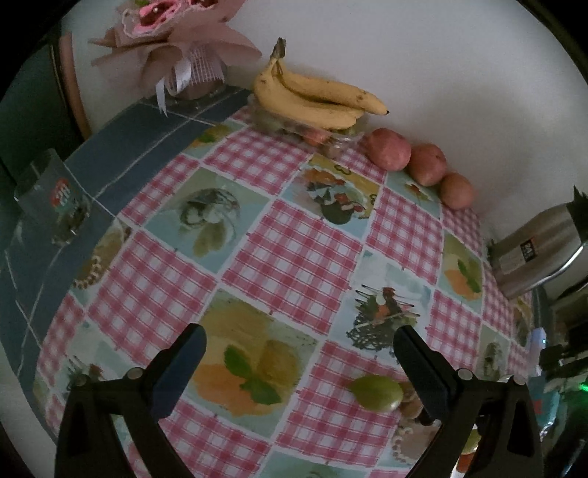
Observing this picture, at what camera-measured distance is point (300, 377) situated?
195 mm

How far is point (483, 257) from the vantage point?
1.064 ft

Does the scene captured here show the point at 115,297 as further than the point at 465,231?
No

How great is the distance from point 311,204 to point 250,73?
0.355 metres

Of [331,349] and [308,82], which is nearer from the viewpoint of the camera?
[331,349]

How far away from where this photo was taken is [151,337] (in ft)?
0.582

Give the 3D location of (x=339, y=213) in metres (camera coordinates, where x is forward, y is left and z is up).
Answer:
(0.280, -0.052, 0.057)

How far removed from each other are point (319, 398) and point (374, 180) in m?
0.309

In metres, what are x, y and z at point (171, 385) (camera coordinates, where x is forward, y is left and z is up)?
(0.066, 0.048, -0.048)

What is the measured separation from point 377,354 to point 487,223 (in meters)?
0.424

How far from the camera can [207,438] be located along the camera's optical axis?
0.149m

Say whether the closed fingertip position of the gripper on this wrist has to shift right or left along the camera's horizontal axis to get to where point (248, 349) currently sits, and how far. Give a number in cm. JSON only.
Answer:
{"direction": "left", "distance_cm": 4.6}

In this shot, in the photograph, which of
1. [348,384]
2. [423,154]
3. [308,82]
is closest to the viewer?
[348,384]

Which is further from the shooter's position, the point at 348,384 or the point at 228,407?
the point at 348,384

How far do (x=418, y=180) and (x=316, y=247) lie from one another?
0.249 meters

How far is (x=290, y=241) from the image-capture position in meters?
0.251

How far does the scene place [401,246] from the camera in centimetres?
28.0

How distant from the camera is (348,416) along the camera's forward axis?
0.605 ft

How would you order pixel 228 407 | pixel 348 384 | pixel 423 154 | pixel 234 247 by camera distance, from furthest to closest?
pixel 423 154, pixel 234 247, pixel 348 384, pixel 228 407

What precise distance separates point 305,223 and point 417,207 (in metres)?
0.195

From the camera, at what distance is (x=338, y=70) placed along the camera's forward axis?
0.290m

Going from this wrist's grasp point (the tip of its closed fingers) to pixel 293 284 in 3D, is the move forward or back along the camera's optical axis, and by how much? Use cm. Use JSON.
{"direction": "forward", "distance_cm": 10.1}

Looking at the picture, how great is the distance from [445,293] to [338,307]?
16.9 cm

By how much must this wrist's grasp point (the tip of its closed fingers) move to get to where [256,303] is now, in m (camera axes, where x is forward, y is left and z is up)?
(0.085, 0.040, -0.009)

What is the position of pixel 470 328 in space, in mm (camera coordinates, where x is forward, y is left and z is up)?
(254, -258, -105)

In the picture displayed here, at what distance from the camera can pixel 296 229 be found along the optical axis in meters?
0.259

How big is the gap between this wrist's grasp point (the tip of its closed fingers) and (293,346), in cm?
9.0
